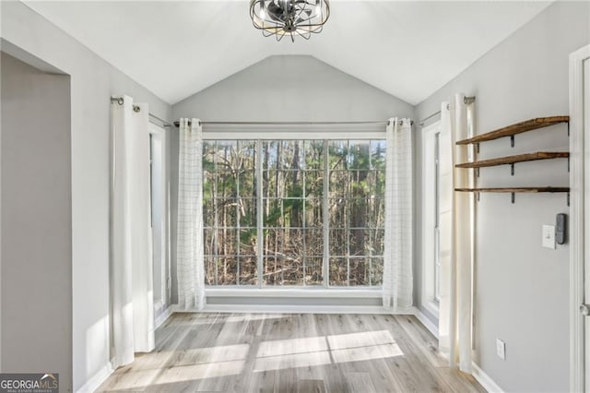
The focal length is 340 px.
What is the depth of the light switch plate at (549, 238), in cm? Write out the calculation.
Opposite edges: (549, 225), (549, 248)
Physical size ~ 12.5 cm
Size in the image = 248 - 225 = 23 px
Depth = focal length * physical size / size in the image = 340 * 12.5 / 23 = 184.8 cm
